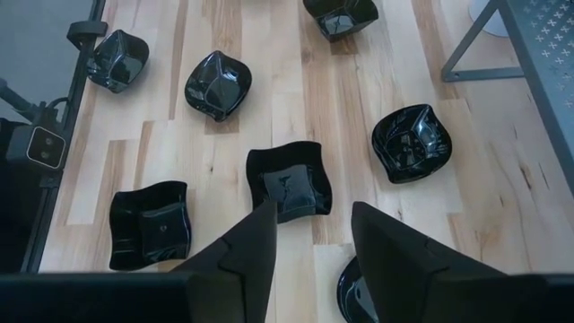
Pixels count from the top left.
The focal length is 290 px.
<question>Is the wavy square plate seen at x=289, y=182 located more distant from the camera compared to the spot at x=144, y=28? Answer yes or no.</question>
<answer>no</answer>
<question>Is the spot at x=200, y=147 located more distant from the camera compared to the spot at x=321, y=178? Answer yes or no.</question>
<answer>yes</answer>
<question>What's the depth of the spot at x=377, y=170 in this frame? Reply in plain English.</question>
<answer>Approximately 0.355 meters.</answer>
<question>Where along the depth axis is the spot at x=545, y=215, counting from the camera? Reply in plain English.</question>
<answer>About 0.326 meters.</answer>
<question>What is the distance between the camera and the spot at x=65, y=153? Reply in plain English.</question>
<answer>I'd estimate 0.374 meters.</answer>
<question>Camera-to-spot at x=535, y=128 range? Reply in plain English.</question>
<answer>Roughly 0.364 meters from the viewpoint.</answer>
